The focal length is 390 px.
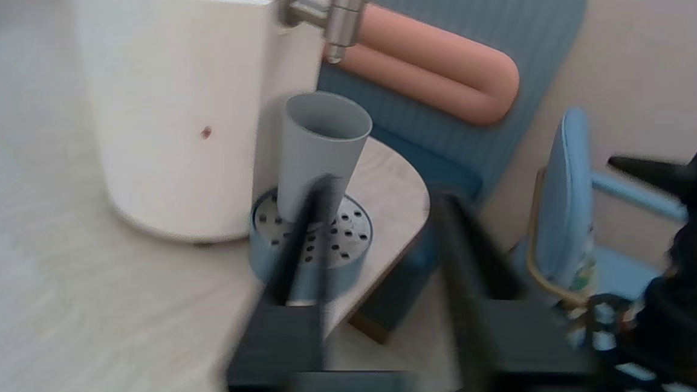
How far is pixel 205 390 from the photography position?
0.969 feet

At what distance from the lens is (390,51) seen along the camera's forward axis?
4.114 ft

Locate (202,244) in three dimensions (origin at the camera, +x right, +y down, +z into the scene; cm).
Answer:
(-15.7, 5.2, 42.0)

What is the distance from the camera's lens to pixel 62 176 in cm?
46.9

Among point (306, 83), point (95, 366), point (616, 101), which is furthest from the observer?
point (616, 101)

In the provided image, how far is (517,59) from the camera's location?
1197 millimetres

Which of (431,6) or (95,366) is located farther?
(431,6)

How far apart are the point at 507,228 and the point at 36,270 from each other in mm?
1469

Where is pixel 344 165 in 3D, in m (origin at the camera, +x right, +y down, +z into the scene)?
(-0.003, -0.027, 0.344)

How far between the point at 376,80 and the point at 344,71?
0.469 feet

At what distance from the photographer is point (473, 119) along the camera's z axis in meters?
1.277

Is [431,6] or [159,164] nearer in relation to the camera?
[159,164]

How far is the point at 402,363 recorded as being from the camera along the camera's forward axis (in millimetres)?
1200

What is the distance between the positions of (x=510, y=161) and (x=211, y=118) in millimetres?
1223

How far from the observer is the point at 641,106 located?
1.151m

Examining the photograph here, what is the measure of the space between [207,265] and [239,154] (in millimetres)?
124

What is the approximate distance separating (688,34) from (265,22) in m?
1.240

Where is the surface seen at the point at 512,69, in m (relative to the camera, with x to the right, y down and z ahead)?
(0.495, -0.383, 1.186)

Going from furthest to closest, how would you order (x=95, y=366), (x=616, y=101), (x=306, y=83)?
(x=616, y=101) > (x=306, y=83) > (x=95, y=366)

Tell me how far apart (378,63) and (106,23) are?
1.071m

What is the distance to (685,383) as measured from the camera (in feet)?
1.368

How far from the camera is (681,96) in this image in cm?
110.1

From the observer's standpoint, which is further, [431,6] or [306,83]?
[431,6]
